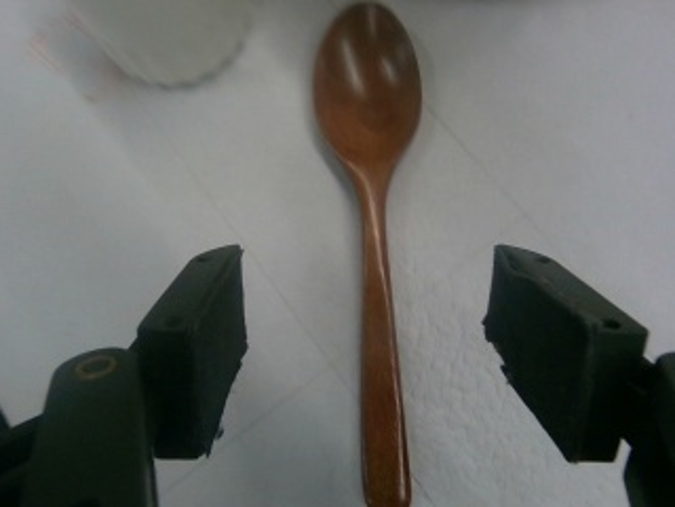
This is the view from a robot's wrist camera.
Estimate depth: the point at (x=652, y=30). 7.6 inches.
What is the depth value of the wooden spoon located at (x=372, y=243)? 6.8 inches.
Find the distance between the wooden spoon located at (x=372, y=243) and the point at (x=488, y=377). 2.5 inches.
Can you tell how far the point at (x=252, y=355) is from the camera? 6.6 inches.
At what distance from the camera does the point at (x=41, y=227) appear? 7.1 inches.
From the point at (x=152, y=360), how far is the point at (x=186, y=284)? 0.7 inches.
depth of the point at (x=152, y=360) 2.7 inches.
